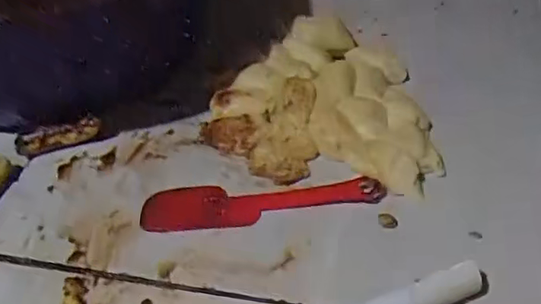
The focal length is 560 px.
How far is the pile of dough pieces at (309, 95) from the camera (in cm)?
58.0
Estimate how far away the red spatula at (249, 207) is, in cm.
48.6
